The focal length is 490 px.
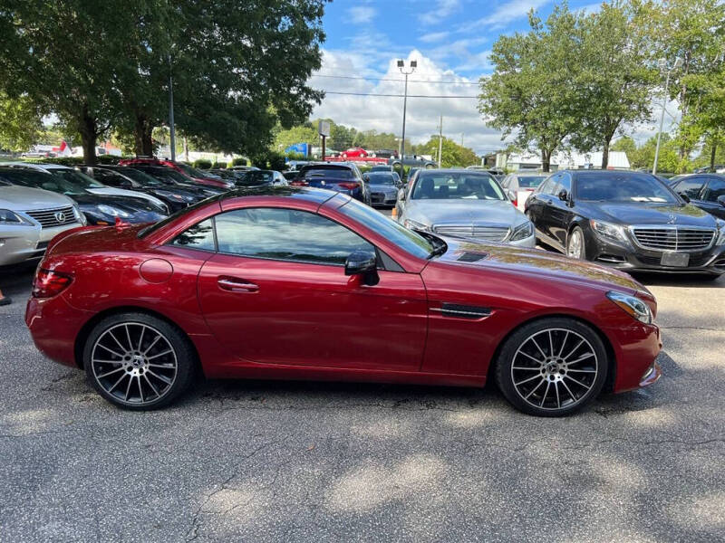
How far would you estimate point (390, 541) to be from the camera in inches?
87.5

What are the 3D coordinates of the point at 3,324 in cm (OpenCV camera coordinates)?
(-373, 55, 514)

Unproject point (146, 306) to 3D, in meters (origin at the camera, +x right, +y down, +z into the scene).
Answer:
(-1.43, 0.23, 3.27)

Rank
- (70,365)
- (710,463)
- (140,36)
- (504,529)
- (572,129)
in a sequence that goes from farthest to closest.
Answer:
(572,129), (140,36), (70,365), (710,463), (504,529)

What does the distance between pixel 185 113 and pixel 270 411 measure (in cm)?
2523

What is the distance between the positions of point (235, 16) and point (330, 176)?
14.3 m

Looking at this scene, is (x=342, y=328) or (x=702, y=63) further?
(x=702, y=63)

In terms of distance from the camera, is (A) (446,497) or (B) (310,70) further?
(B) (310,70)

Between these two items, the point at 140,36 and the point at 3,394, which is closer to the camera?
the point at 3,394

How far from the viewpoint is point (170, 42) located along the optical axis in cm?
1661

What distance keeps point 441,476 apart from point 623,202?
6659 millimetres

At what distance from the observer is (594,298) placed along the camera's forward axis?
323 centimetres

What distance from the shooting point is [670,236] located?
678cm

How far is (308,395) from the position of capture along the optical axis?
3.64 metres

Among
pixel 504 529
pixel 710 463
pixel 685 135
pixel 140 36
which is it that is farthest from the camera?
pixel 685 135

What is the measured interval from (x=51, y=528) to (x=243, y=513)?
866 mm

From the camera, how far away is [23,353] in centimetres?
437

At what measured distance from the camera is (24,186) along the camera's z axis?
7914 millimetres

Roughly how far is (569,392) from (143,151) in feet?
92.4

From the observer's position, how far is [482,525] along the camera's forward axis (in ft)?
7.68

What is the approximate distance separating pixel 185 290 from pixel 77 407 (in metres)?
1.18

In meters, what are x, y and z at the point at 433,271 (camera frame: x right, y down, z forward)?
(0.47, 0.00, 3.26)

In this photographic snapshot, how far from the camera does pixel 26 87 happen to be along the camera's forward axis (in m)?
15.4
